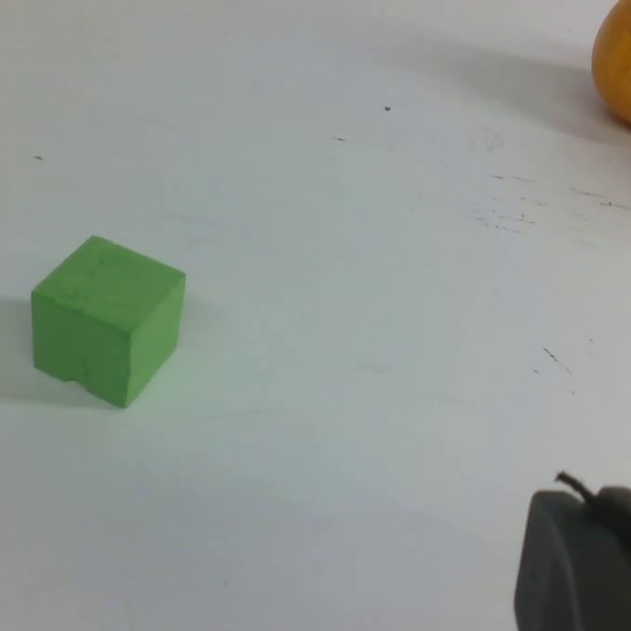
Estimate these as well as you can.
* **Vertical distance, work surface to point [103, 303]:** 3.2 cm
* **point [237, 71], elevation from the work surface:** 0.0 cm
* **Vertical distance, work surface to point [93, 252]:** 3.3 cm
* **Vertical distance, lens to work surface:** 20.4 cm
